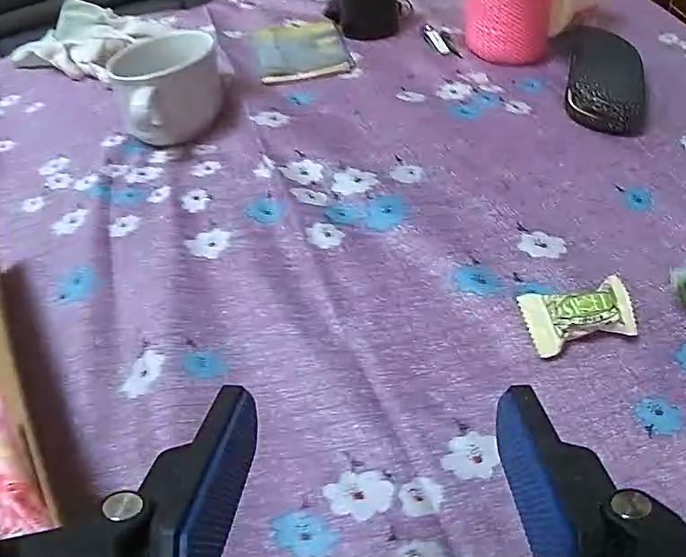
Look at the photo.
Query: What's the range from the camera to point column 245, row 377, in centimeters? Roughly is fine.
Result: Roughly 25 cm
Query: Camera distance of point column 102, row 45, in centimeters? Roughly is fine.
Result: Roughly 48 cm
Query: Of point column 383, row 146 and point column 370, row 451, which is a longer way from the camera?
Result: Point column 383, row 146
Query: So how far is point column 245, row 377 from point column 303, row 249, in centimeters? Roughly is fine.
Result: Roughly 9 cm
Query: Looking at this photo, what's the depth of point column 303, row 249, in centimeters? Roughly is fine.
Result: Roughly 31 cm
